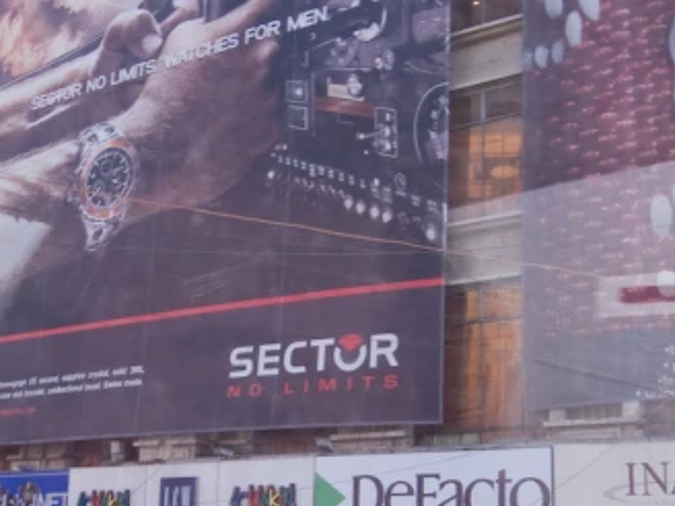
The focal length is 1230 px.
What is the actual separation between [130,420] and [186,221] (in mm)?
4956

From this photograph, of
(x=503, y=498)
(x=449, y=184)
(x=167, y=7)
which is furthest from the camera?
(x=167, y=7)

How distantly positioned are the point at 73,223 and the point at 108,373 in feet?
14.7

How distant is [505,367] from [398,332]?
2242 millimetres

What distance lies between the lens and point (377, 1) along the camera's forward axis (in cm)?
2751

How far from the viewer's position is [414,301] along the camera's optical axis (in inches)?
989

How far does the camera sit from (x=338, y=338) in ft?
85.0

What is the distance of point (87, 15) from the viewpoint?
1325 inches

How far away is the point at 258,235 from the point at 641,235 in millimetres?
8754

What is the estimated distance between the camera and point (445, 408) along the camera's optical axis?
25333mm

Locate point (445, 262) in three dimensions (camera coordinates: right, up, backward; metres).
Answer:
(2.19, -0.20, -25.53)

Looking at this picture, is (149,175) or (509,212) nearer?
(509,212)

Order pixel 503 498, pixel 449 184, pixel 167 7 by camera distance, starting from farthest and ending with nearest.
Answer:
pixel 167 7 → pixel 449 184 → pixel 503 498

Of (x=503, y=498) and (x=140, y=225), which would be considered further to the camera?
(x=140, y=225)

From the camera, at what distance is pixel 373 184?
26385mm

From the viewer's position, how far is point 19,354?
32.2 metres

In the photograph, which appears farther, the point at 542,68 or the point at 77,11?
the point at 77,11

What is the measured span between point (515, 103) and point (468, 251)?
3.43 m

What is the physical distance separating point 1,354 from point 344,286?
11.5 m

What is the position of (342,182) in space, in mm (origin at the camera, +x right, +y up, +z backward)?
(95, 1515, -26822)

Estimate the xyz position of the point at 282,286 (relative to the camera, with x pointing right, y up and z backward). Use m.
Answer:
(-1.20, -0.75, -27.10)

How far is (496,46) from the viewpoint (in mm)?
27178

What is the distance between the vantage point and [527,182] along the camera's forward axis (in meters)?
24.8
